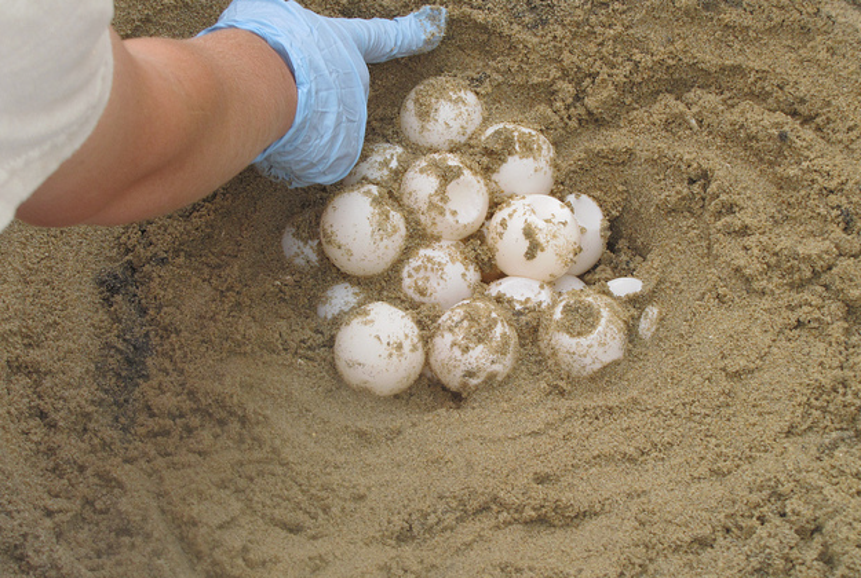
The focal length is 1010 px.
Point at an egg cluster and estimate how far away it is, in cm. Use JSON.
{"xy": [445, 259], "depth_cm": 48.3}
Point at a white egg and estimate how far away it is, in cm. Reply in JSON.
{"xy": [379, 350], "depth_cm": 45.4}
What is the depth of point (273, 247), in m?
0.51
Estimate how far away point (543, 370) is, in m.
0.47
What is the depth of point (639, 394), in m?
0.45
